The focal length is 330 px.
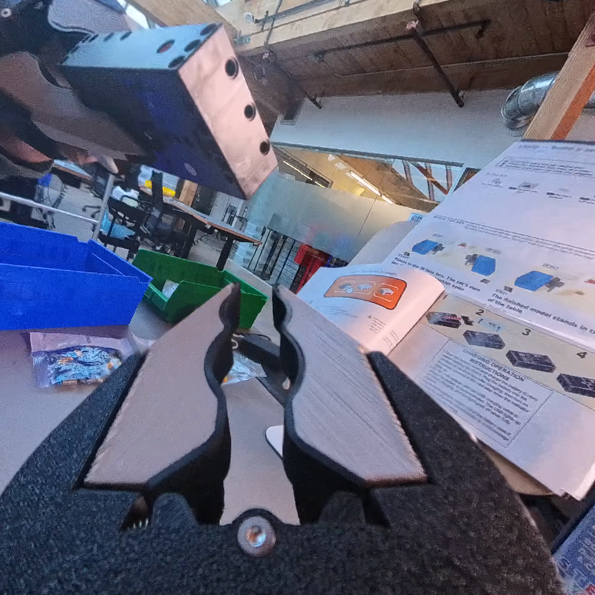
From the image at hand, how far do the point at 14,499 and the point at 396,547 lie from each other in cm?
6.6

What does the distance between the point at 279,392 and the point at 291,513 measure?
0.883 ft

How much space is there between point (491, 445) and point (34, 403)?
0.460m

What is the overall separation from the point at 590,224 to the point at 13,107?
20.92 inches

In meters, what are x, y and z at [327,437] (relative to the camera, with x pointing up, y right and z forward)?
(-0.030, 0.006, 0.071)

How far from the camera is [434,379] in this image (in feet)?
1.214

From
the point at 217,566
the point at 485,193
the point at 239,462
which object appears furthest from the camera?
the point at 485,193

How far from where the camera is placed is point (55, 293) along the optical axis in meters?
0.449

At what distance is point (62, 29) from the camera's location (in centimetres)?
17.2

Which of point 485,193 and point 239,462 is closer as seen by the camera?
point 239,462

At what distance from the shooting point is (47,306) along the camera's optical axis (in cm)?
45.0

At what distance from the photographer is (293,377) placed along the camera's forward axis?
0.100 metres

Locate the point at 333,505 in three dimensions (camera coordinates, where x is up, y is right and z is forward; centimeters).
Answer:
(-3.7, 0.6, 5.7)

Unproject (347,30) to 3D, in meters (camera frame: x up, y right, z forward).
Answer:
(2.845, 0.489, 3.924)

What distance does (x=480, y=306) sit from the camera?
0.396 metres

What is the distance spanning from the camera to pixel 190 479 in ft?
0.205

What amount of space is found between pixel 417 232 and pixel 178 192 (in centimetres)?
498.2

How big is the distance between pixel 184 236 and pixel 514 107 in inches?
129.67

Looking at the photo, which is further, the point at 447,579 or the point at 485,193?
the point at 485,193

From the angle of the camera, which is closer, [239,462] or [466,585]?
[466,585]

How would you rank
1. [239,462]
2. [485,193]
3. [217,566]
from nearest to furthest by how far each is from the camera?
[217,566], [239,462], [485,193]

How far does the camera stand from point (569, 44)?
352.5 cm

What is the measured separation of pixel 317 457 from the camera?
0.067 metres
